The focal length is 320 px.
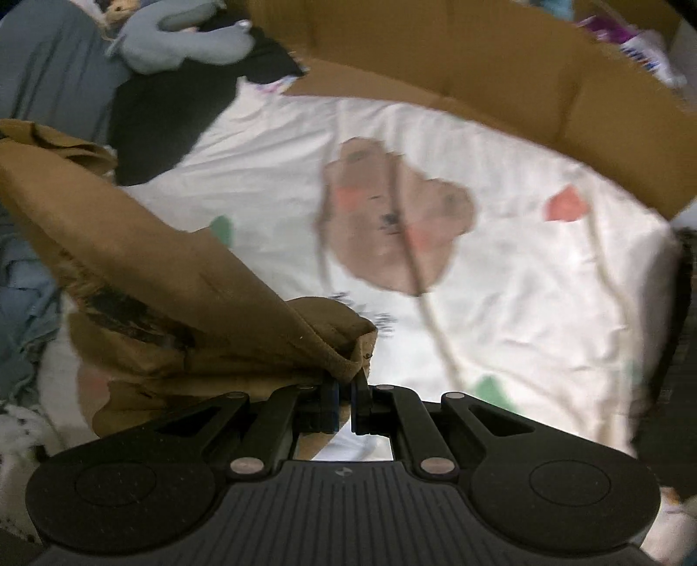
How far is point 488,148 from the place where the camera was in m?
0.38

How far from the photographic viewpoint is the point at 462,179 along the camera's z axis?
14.59 inches

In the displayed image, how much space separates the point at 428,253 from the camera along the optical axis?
34.2 centimetres

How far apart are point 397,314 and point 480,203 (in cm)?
17.3

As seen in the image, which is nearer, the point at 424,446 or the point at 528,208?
the point at 424,446

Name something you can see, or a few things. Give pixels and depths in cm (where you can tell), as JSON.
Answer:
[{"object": "sheet", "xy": [523, 270], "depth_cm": 32.4}, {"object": "brown garment", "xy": [144, 244]}]

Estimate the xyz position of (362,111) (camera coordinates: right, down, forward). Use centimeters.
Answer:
(2.2, -27.6, 42.3)

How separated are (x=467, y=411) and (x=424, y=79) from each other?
0.55 m

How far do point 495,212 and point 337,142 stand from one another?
228 millimetres

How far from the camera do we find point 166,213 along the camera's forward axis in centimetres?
40.9

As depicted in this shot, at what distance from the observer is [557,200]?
344mm

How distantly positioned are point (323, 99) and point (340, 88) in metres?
0.06

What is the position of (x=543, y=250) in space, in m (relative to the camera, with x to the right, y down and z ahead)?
(0.229, -0.056, 0.328)

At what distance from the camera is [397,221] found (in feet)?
1.18

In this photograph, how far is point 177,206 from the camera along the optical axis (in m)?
0.41

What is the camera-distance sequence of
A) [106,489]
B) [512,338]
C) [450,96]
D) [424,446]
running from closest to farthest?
[106,489] < [424,446] < [512,338] < [450,96]

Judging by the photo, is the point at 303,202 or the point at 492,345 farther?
the point at 303,202

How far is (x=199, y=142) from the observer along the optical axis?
432mm
